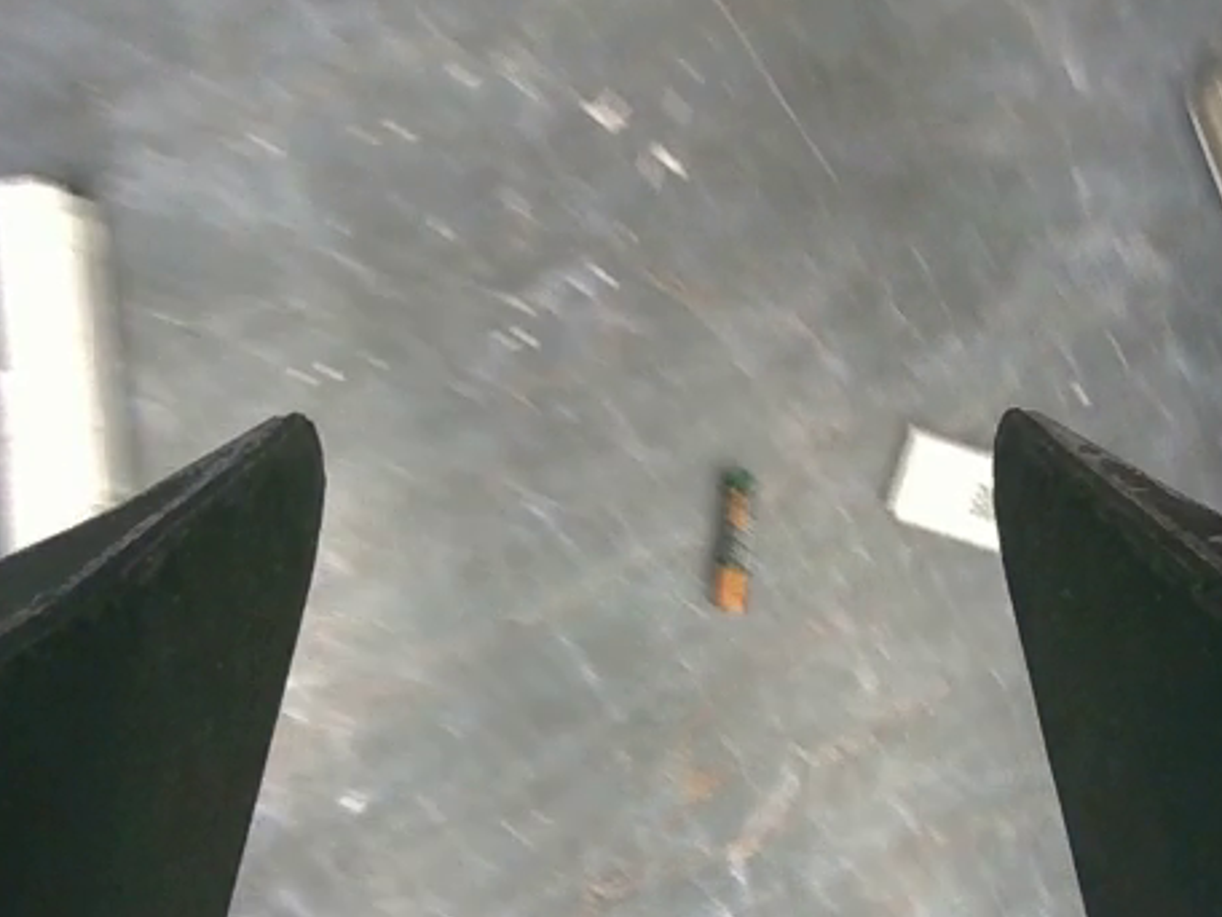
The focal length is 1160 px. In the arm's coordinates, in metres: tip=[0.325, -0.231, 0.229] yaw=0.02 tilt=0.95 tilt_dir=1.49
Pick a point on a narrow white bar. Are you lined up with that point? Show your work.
Narrow white bar: at (38, 239)
Spot straight below the gripper: (559, 402)
Offset right in the picture: about -0.145 m
Offset up in the picture: about 0.046 m
Picture right, in the arm's axes = (cos(yaw), sin(yaw)) = (cos(0.02), sin(0.02)) = (1.000, 0.020)
Picture up, in the arm's axes = (-sin(yaw), cos(yaw)) = (-0.020, 1.000)
Move = offset right * picture right + offset up * picture up = -0.145 * (1.000, 0.020) + 0.046 * (-0.020, 1.000) = (-0.146, 0.043) m
New position = tip + move = (0.325, -0.231) + (-0.146, 0.043) = (0.179, -0.188) m
Distance to move = sqrt((-0.146)^2 + 0.043^2) = 0.152 m
Lined up (within 0.02 m)? 0.152 >= 0.02, so no
